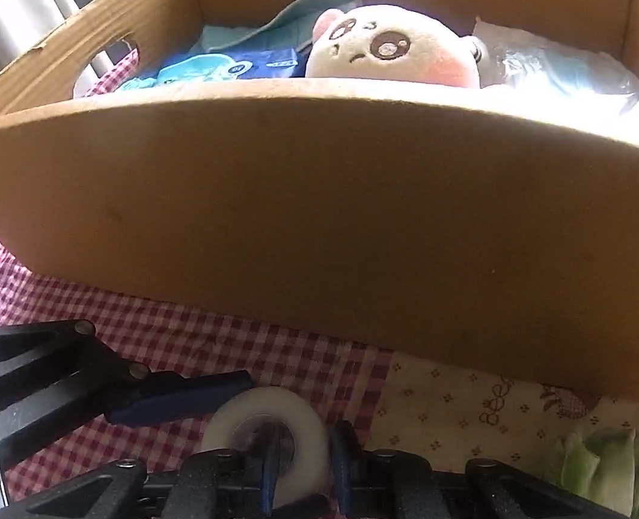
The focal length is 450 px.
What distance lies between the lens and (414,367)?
16.5 cm

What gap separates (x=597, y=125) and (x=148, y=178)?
0.117 meters

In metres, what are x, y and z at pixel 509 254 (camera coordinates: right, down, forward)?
(0.047, -0.002, 0.106)

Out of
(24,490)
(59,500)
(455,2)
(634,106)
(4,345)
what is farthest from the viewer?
(455,2)

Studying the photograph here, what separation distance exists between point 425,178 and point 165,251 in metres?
0.103

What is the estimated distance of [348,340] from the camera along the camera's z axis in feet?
0.565

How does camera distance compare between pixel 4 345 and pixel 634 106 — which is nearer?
pixel 4 345

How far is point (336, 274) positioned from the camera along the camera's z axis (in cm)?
13.7

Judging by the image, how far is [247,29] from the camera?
319 mm

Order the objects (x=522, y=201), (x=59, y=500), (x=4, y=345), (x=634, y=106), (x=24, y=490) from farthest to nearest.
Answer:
(x=634, y=106)
(x=24, y=490)
(x=4, y=345)
(x=522, y=201)
(x=59, y=500)

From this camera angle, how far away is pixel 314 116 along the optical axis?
0.094 m

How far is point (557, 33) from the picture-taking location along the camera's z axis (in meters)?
0.265

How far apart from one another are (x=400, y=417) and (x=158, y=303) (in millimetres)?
123

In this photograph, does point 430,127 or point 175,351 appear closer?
point 430,127

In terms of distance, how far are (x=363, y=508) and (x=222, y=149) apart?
0.093m

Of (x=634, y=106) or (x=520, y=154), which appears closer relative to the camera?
(x=520, y=154)

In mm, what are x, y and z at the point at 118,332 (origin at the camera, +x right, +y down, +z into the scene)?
(-97, 33, 199)

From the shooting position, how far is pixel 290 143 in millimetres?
102

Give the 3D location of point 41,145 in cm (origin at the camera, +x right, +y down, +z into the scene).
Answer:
(-9.2, -4.2, 12.8)

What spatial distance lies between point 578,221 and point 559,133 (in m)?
0.023

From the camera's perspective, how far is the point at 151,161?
0.121 metres

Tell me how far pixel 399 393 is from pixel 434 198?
0.285 ft

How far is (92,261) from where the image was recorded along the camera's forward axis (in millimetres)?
189
